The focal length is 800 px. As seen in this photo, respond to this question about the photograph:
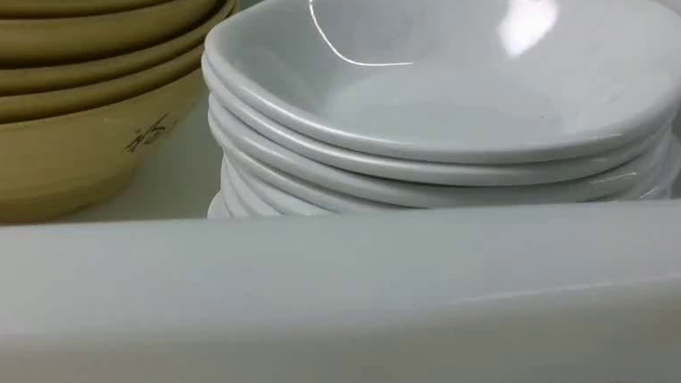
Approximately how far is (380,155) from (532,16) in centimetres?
9.9

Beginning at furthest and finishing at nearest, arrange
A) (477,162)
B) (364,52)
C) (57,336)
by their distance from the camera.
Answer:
(364,52) → (477,162) → (57,336)

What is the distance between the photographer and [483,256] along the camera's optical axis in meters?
0.141

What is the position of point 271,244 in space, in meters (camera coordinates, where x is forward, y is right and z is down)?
(0.139, -0.012, 0.009)

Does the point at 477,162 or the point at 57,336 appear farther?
the point at 477,162

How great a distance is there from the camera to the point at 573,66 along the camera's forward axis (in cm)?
23.2

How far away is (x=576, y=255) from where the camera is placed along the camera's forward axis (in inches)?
5.64

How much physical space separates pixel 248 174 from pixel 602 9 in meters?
0.117

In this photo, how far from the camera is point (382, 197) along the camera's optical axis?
184 mm

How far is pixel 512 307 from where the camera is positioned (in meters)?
0.135

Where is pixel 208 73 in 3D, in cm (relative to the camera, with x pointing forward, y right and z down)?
(20.5, -3.4, -3.0)

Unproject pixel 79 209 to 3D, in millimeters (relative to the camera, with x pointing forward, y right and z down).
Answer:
(377, -125, 8)

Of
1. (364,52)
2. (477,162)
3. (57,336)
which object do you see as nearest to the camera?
(57,336)

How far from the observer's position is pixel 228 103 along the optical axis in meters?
0.198

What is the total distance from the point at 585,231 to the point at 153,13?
0.212m

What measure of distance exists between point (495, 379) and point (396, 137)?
2.37 inches

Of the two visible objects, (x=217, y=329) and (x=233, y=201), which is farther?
(x=233, y=201)

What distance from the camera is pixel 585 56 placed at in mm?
232

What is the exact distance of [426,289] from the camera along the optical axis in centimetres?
13.4

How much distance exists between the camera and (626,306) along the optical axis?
0.138 metres

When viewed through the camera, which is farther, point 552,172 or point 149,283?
point 552,172

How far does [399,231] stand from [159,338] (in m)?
0.047

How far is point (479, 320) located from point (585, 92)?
10.5 cm
